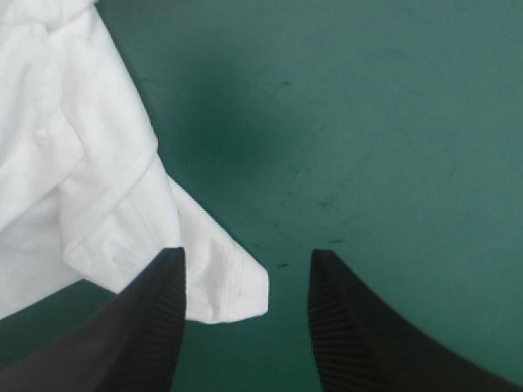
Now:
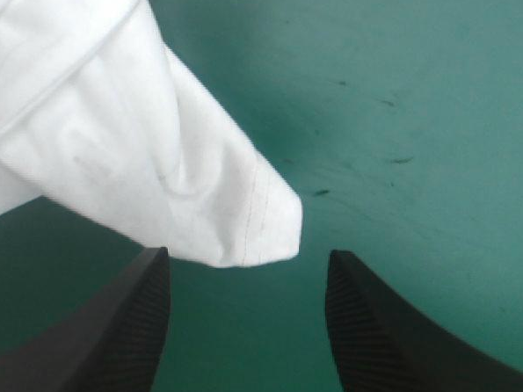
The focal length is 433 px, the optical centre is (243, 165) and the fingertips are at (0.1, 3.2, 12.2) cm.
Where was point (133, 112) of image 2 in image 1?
[149, 225]
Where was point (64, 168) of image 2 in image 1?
[106, 265]
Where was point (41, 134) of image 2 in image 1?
[93, 245]
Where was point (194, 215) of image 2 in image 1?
[191, 287]
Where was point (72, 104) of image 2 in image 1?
[111, 225]
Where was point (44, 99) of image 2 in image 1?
[96, 226]
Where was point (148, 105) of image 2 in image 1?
[159, 219]
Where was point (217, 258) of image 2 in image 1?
[208, 317]
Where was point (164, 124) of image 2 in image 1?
[170, 230]
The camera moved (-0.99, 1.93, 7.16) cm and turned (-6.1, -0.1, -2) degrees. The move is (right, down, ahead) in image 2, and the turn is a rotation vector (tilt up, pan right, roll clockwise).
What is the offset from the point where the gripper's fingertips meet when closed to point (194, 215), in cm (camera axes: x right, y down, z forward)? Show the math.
Same point in image 1: (191, 287)
Lens distortion: small, but the point shifts too little to triangulate reliably
Depth by eye: about 15.9 cm
Right of the camera = (x - centre x) * depth / focal length = (194 - 243) * 15.9 / 433 = -1.8 cm
Down from the camera = (y - centre y) * depth / focal length = (215 - 165) * 15.9 / 433 = 1.8 cm
Offset = (right, down, depth) - fingertips = (-1.8, 1.8, 15.9) - (0.1, 3.2, 12.2) = (-1.9, -1.4, 3.7) cm
Between the fingers? no
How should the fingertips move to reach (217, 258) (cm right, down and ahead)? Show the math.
Same point in image 1: (208, 317)
Lens distortion: small, but the point shifts too little to triangulate reliably
Depth by eye: about 16.3 cm
Right of the camera = (x - centre x) * depth / focal length = (217 - 243) * 16.3 / 433 = -1.0 cm
Down from the camera = (y - centre y) * depth / focal length = (258 - 165) * 16.3 / 433 = 3.5 cm
Offset = (right, down, depth) - fingertips = (-1.0, 3.5, 16.3) - (0.1, 3.2, 12.2) = (-1.1, 0.3, 4.1) cm
Between the fingers? no
